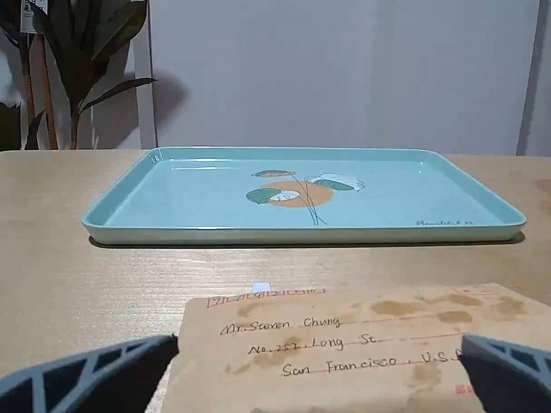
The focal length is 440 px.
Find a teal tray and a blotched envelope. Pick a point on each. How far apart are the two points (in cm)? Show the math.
Teal tray: pixel (129, 205), depth ≈ 37.5 cm
Blotched envelope: pixel (356, 367), depth ≈ 16.9 cm
Gap across the image ≈ 19.5 cm
Depth gap = 37.5 - 16.9 = 20.6 cm
Total distance = √(gap across the image² + depth gap²) = √(19.5² + 20.6²) = 28.4 cm
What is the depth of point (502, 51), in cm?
143.1
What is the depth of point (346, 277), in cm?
27.9
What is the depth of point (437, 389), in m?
0.161
